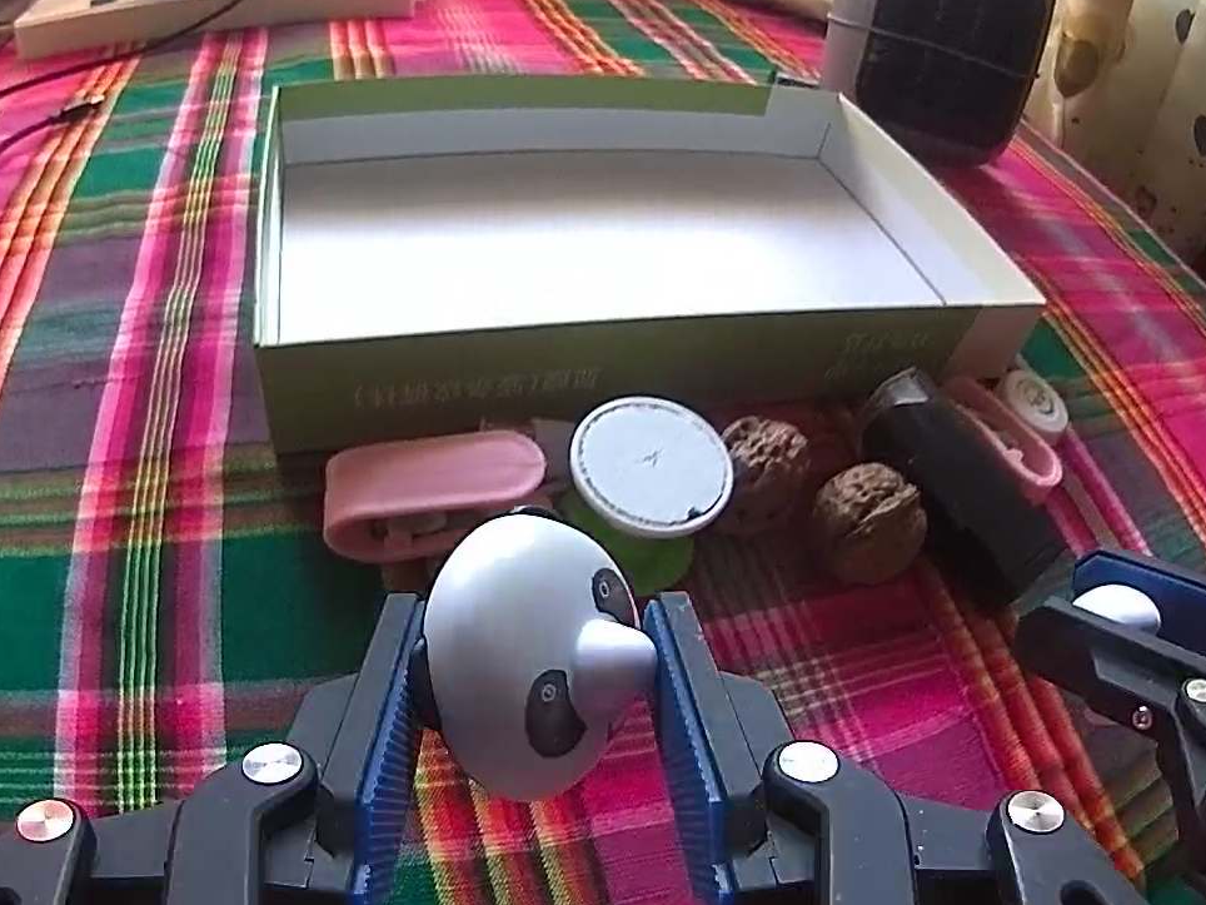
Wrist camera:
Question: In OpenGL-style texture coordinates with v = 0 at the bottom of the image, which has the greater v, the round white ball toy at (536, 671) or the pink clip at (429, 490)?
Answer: The pink clip

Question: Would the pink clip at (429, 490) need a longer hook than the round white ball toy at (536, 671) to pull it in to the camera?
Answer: Yes

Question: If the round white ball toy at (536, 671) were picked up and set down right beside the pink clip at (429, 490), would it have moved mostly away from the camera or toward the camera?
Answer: Away from the camera

